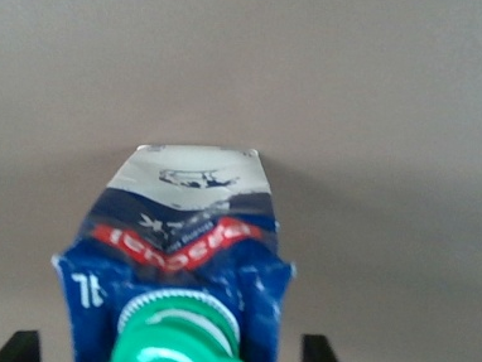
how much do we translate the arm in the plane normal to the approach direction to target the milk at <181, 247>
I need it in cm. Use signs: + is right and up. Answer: [0.3, 3.8]
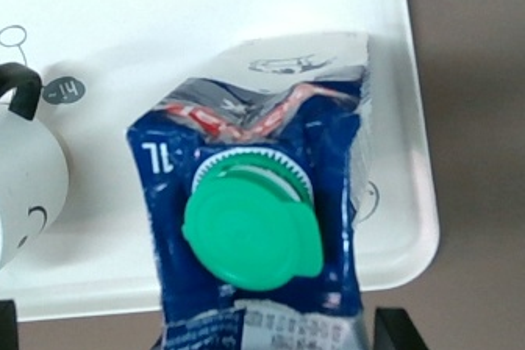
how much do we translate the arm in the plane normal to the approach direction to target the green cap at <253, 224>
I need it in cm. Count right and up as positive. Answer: [1.4, 3.1]
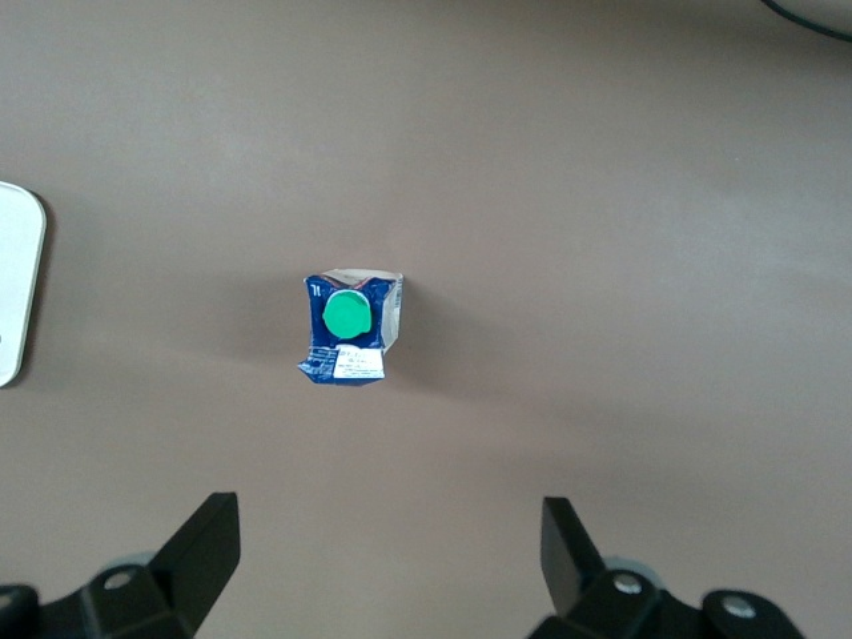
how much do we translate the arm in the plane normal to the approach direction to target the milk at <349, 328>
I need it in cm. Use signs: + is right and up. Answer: [-4.3, 3.2]
